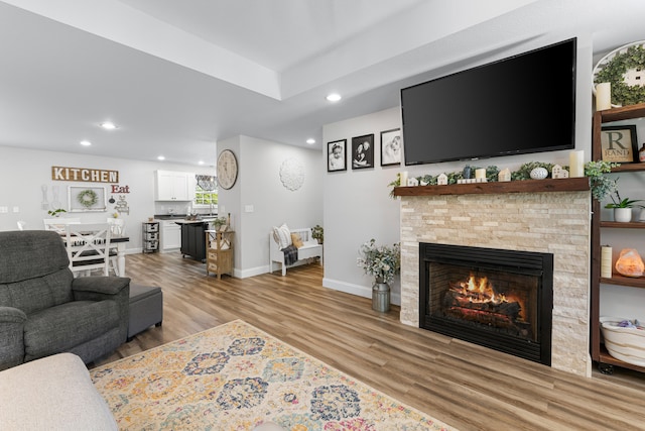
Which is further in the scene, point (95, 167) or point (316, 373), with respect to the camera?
point (95, 167)

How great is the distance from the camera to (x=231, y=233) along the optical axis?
5090 millimetres

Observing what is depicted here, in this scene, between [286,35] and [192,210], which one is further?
[192,210]

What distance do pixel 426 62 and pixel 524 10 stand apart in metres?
0.75

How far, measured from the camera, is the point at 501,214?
2.48 metres

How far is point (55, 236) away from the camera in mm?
2629

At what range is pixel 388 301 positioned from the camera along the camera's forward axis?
11.1 ft

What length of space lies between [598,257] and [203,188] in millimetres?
8745

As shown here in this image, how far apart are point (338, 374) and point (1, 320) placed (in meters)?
2.15

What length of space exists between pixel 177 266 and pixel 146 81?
4.08 m

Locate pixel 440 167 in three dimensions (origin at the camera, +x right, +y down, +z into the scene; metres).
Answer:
(1.16, -0.47, 2.88)

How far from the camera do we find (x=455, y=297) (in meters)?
2.83

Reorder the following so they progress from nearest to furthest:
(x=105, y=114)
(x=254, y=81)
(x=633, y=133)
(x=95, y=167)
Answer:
(x=633, y=133), (x=254, y=81), (x=105, y=114), (x=95, y=167)

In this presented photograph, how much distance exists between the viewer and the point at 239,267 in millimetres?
5047

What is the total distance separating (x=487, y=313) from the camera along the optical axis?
2648 millimetres

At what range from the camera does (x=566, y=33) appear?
2094mm

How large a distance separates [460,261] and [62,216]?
781cm

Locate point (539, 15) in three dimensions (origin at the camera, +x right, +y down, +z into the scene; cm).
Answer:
(141, -129, 191)

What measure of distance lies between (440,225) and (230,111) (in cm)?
286

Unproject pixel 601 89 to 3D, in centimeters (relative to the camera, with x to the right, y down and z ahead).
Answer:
(202, -91, 213)

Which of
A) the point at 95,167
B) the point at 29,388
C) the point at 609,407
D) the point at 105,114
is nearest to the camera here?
the point at 29,388

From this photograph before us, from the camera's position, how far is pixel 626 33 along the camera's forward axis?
6.91 feet

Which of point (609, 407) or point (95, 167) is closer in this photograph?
point (609, 407)
